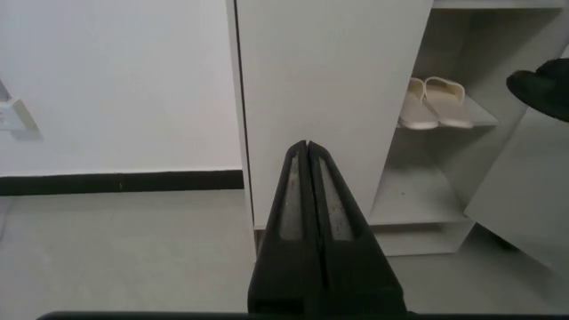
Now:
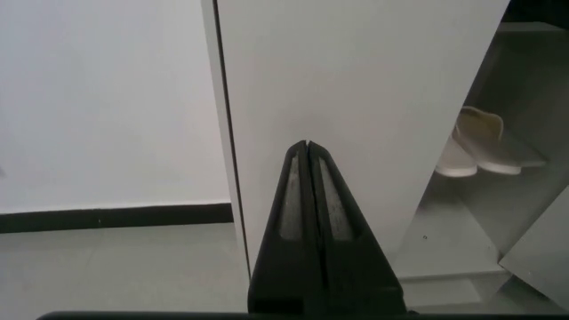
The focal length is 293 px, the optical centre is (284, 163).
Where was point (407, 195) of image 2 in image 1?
[380, 138]
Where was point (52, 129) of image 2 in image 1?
[86, 99]
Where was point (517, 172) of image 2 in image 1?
[470, 126]
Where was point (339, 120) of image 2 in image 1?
[325, 72]
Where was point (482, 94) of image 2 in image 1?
[455, 68]
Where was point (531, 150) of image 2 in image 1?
[485, 113]
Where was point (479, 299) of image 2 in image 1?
[450, 247]
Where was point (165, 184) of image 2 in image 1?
[180, 151]
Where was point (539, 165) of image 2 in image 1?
[491, 125]
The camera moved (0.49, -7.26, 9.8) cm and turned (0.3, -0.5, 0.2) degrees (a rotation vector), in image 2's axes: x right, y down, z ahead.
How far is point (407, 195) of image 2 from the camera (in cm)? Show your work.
Same point in image 1: (380, 138)
Lens distortion: small
With the camera's turn undone = (380, 138) rotated by (-0.3, 0.5, -0.2) degrees = (383, 139)
Parallax in y = 139 - 195 = -56 px
Pixels from centre = 139 - 163 = -24 px
Depth = (focal length × move down - pixels from centre × move ahead) / parallax = (293 × (-7.26) - (-24) × 9.8) / (-56) = (-2127.18 - (-235.2)) / (-56) = -1891.98 / (-56) = 33.8 cm
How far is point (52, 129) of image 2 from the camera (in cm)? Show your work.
Same point in image 1: (86, 99)
Lens distortion: small
With the camera's turn undone = (86, 99) rotated by (-0.3, 0.5, -0.2) degrees = (90, 102)
Parallax in x = 90 - 52 = 38 px
Pixels from centre = 90 - 284 = -194 px
Depth = (focal length × move right - pixels from centre × move ahead) / parallax = (293 × 0.49 - (-194) × 9.8) / 38 = (143.57 - (-1901.2)) / 38 = 2044.77 / 38 = 53.8 cm
